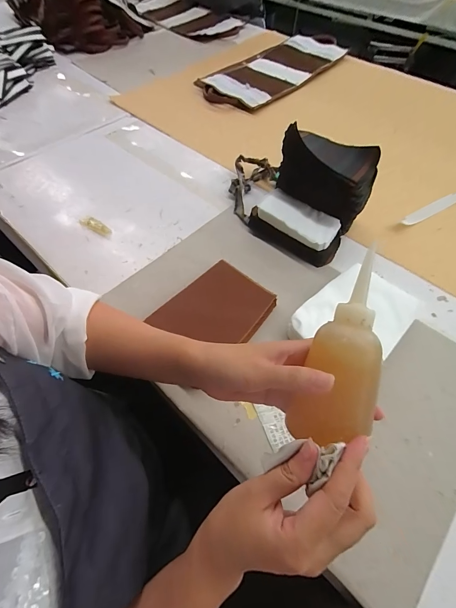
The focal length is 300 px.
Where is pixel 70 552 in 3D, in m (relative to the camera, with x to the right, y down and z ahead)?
(-0.111, 0.175, 0.213)

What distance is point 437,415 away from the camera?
42.4 centimetres

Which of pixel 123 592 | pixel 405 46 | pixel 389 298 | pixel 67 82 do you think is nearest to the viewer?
pixel 123 592

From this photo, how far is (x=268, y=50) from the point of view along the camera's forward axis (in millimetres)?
1078

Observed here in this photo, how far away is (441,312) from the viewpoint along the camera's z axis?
513mm

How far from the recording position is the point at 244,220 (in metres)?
0.63

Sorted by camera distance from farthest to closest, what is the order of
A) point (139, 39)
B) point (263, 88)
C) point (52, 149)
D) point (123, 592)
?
point (139, 39), point (263, 88), point (52, 149), point (123, 592)

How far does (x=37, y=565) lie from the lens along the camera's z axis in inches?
8.09

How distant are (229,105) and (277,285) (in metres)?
0.66

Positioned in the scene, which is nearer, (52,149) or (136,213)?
(136,213)

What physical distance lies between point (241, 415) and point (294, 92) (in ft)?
3.19

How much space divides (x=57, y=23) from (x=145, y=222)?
1.02 metres

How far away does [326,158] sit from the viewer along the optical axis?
1.718ft

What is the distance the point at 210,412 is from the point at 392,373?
26.9cm

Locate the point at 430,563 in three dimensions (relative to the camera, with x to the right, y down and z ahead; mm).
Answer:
(220, 281, 340)

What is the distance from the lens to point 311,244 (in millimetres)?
543

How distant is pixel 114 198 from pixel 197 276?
0.30m

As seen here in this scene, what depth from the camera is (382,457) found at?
0.40 metres

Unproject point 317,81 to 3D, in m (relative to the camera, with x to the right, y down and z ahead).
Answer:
(0.285, -0.715, 0.956)

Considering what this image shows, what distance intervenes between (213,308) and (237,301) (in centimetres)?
3.9

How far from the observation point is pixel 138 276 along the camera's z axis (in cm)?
53.7

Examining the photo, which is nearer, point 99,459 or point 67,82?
point 99,459

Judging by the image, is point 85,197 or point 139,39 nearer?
point 85,197
